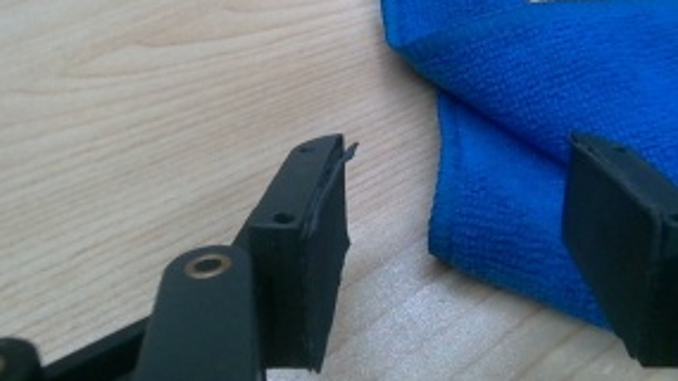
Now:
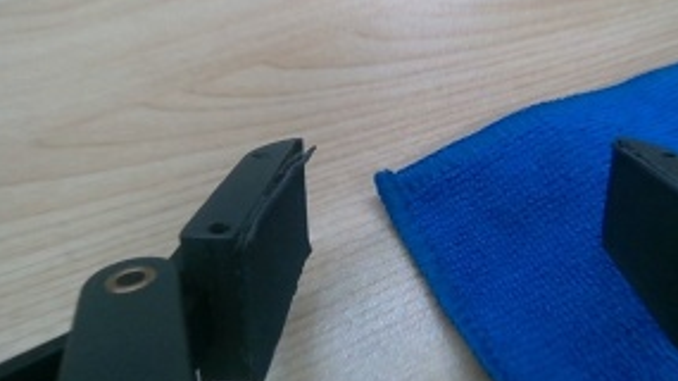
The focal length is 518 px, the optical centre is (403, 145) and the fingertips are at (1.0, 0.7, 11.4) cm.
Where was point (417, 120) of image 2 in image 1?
[279, 83]
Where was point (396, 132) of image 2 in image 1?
[258, 95]
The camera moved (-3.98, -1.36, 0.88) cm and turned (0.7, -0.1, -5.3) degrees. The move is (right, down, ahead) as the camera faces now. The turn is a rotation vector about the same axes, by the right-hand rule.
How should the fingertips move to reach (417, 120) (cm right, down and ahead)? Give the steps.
In image 1: (279, 83)
Lens distortion: small
Without the rotation = (279, 83) rotated by (-0.7, 0.1, 5.3) degrees = (286, 78)
Parallax in x = 286 - 417 = -131 px
Pixels from centre = 286 - 403 = -117 px
Depth = (focal length * move right - pixels from centre * move ahead) / parallax = (518 * (-3.98) - (-117) * 0.88) / (-131) = (-2061.64 - (-102.96)) / (-131) = -1958.68 / (-131) = 15.0 cm
Right of the camera = (x - centre x) * depth / focal length = (417 - 403) * 15.0 / 518 = 0.4 cm
Down from the camera = (y - centre y) * depth / focal length = (120 - 145) * 15.0 / 518 = -0.7 cm
Offset = (right, down, depth) - fingertips = (0.4, -0.7, 15.0) - (1.0, 0.7, 11.4) = (-0.6, -1.4, 3.6) cm
Is that point where the fingertips would close? no
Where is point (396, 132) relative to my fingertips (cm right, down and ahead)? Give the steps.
In image 1: (258, 95)
Lens distortion: small
Without the rotation = (258, 95) rotated by (-0.7, 0.1, 5.3) degrees = (264, 88)
Parallax in x = 264 - 396 = -132 px
Pixels from centre = 264 - 403 = -139 px
Depth = (focal length * move right - pixels from centre * move ahead) / parallax = (518 * (-3.98) - (-139) * 0.88) / (-132) = (-2061.64 - (-122.32)) / (-132) = -1939.32 / (-132) = 14.7 cm
Right of the camera = (x - centre x) * depth / focal length = (396 - 403) * 14.7 / 518 = -0.2 cm
Down from the camera = (y - centre y) * depth / focal length = (132 - 145) * 14.7 / 518 = -0.4 cm
Offset = (right, down, depth) - fingertips = (-0.2, -0.4, 14.7) - (1.0, 0.7, 11.4) = (-1.2, -1.1, 3.3) cm
Is that point where the fingertips would close? no
